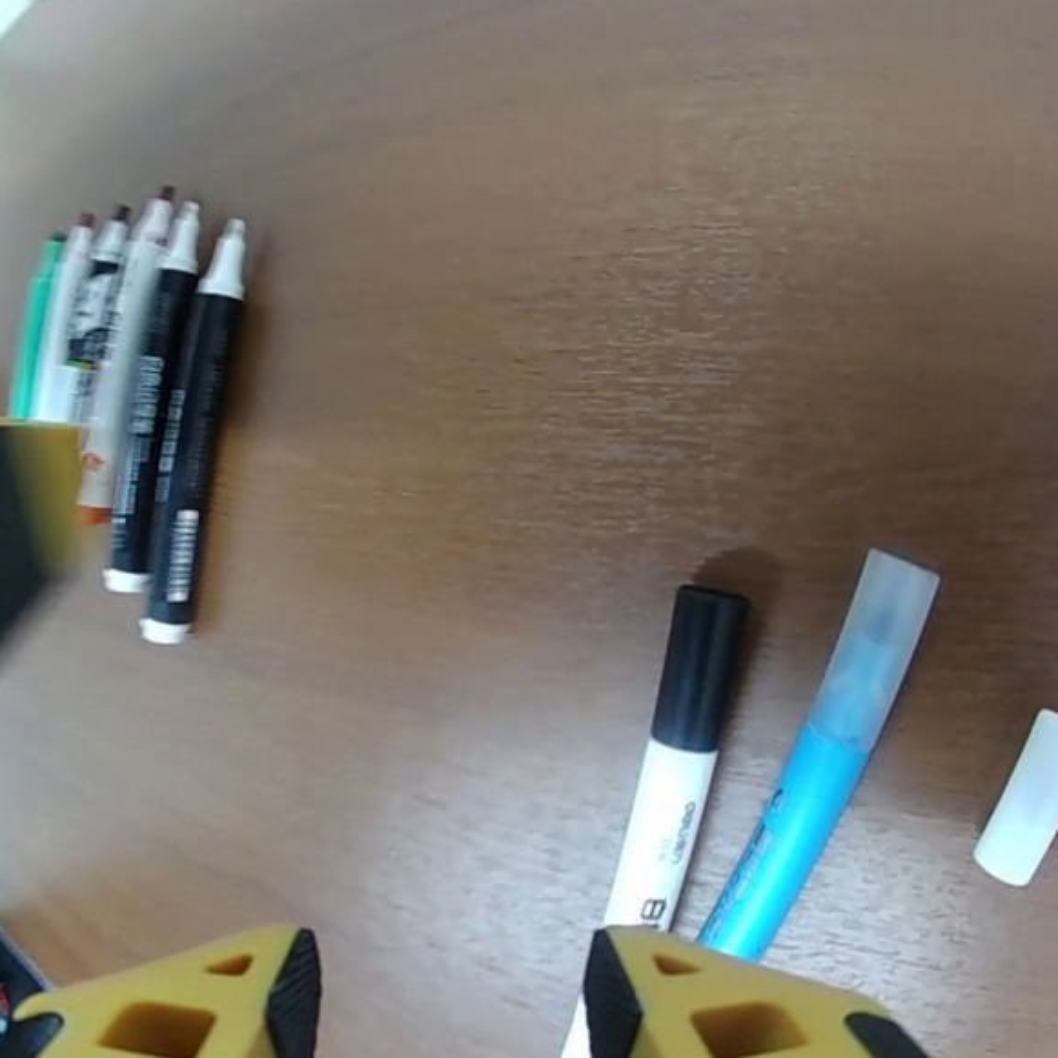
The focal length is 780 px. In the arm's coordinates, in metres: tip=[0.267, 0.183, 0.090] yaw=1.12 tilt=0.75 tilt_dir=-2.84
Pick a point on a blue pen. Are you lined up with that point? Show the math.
Blue pen: at (882, 625)
Where the gripper would land if it went straight down: (660, 815)
Gap right in the image ≈ 0.044 m
Gap up in the image ≈ 0.038 m
Image right, in the arm's axes = (cos(yaw), sin(yaw)) = (cos(1.12), sin(1.12)) = (0.436, 0.900)
Image up, in the arm's axes = (-sin(yaw), cos(yaw)) = (-0.900, 0.436)
Move = gap right × image right + gap up × image up = 0.044 × (0.436, 0.900) + 0.038 × (-0.900, 0.436) = (-0.015, 0.056) m
Goal = tip + move = (0.267, 0.183) + (-0.015, 0.056) = (0.252, 0.239) m
Length of the move = √((-0.015)² + 0.056²) = 0.058 m
Lined up (within 0.02 m)? 0.058 ≥ 0.02, so no
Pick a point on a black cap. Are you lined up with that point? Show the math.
Black cap: at (709, 621)
Where the gripper would land if it went straight down: (660, 815)
Gap right in the image ≈ 0.010 m
Gap up in the image ≈ 0.039 m
Image right, in the arm's axes = (cos(yaw), sin(yaw)) = (cos(1.12), sin(1.12)) = (0.436, 0.900)
Image up, in the arm's axes = (-sin(yaw), cos(yaw)) = (-0.900, 0.436)
Move = gap right × image right + gap up × image up = 0.010 × (0.436, 0.900) + 0.039 × (-0.900, 0.436) = (-0.031, 0.026) m
Goal = tip + move = (0.267, 0.183) + (-0.031, 0.026) = (0.236, 0.209) m
Length of the move = √((-0.031)² + 0.026²) = 0.040 m
Lined up (within 0.02 m)? 0.040 ≥ 0.02, so no
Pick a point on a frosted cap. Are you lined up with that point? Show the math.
Frosted cap: at (1044, 783)
Where the gripper would land if it went straight down: (660, 815)
Gap right in the image ≈ 0.080 m
Gap up in the image ≈ 0.007 m
Image right, in the arm's axes = (cos(yaw), sin(yaw)) = (cos(1.12), sin(1.12)) = (0.436, 0.900)
Image up, in the arm's axes = (-sin(yaw), cos(yaw)) = (-0.900, 0.436)
Move = gap right × image right + gap up × image up = 0.080 × (0.436, 0.900) + 0.007 × (-0.900, 0.436) = (0.029, 0.075) m
Goal = tip + move = (0.267, 0.183) + (0.029, 0.075) = (0.296, 0.258) m
Length of the move = √(0.029² + 0.075²) = 0.080 m
Lined up (within 0.02 m)? 0.080 ≥ 0.02, so no
